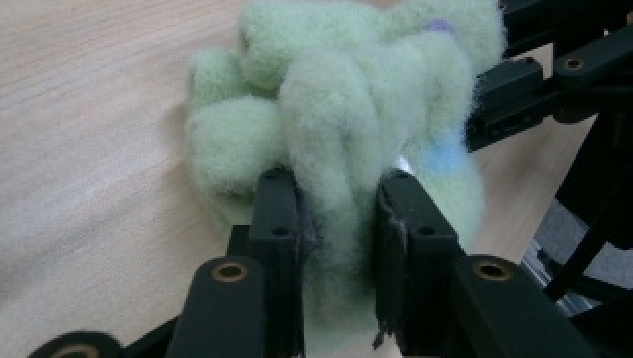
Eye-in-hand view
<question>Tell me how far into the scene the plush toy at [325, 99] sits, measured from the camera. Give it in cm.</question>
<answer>8.5 centimeters from the camera.</answer>
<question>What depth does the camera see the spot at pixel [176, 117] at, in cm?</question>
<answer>About 13.1 centimeters from the camera.</answer>
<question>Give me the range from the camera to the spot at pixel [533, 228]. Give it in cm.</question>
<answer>Roughly 19.6 centimeters from the viewpoint.</answer>
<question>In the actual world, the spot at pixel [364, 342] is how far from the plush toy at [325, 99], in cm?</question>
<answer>Around 8.1 centimeters, point to point.</answer>
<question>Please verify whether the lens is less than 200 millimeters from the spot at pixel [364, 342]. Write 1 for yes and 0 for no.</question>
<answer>1</answer>
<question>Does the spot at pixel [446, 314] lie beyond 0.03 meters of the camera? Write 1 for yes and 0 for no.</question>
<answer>1</answer>
